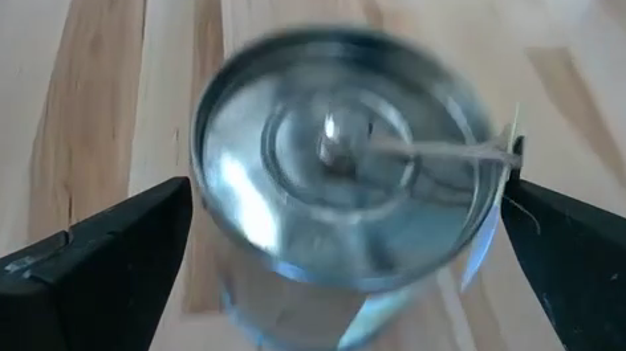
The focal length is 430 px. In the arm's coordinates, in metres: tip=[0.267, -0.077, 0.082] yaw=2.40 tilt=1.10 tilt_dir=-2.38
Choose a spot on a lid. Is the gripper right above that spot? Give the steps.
Lid: pixel (268, 150)
Where the gripper would land: (350, 207)
Gap right in the picture ≈ -0.021 m
Gap up in the picture ≈ 0.005 m
Picture right, in the arm's axes = (cos(yaw), sin(yaw)) = (cos(2.40), sin(2.40)) = (-0.737, 0.675)
Picture up, in the arm's axes = (-sin(yaw), cos(yaw)) = (-0.675, -0.737)
Move = gap right * picture right + gap up * picture up = -0.021 * (-0.737, 0.675) + 0.005 * (-0.675, -0.737) = (0.012, -0.018) m
New position = tip + move = (0.267, -0.077) + (0.012, -0.018) = (0.279, -0.095) m
Length of the move = sqrt(0.012^2 + (-0.018)^2) = 0.022 m
Lined up (within 0.02 m)? 0.022 >= 0.02, so no
